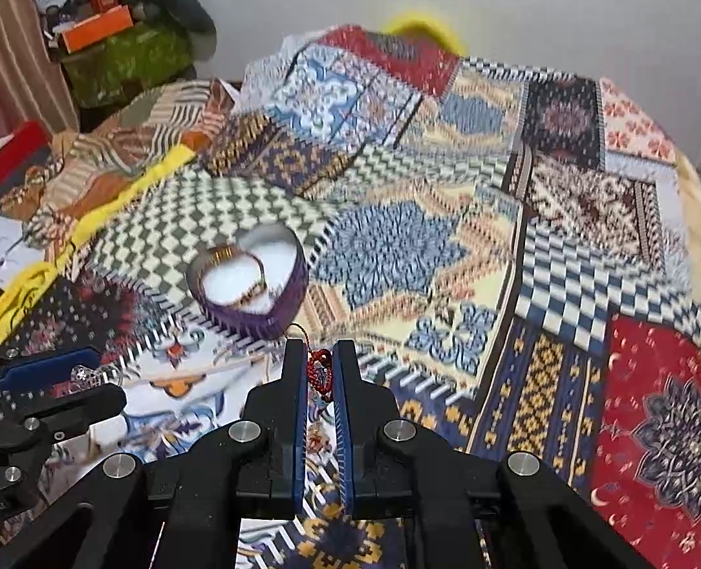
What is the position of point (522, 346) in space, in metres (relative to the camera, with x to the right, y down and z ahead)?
(0.120, 0.044, 0.258)

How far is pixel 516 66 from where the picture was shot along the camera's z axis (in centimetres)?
64.6

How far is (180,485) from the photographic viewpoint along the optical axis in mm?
62

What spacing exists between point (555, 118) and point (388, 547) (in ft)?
2.17

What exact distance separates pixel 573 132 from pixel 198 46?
1656 millimetres

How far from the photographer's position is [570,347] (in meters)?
0.26

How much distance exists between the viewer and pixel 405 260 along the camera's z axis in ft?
1.09

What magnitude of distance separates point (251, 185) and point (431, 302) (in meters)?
0.27

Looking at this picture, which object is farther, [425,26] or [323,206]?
[425,26]

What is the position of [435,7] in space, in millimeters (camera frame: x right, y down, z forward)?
(316, -928, 1101)

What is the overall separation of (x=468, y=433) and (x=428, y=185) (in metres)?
0.28

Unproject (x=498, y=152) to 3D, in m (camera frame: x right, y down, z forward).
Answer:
(0.198, -0.168, 0.478)

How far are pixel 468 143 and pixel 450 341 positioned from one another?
387 mm

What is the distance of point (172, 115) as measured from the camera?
957 mm

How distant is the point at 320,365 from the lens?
0.423 feet

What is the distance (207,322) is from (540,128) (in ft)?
1.90

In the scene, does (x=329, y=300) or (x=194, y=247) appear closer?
(x=329, y=300)

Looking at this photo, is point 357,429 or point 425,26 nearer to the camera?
point 357,429

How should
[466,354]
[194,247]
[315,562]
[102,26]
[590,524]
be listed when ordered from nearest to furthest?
[590,524]
[315,562]
[466,354]
[194,247]
[102,26]

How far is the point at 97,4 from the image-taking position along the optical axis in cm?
97.9

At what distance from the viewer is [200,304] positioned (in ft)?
1.03

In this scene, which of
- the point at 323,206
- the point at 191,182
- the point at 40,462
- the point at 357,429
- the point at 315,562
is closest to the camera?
the point at 357,429

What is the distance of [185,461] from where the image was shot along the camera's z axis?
0.226ft
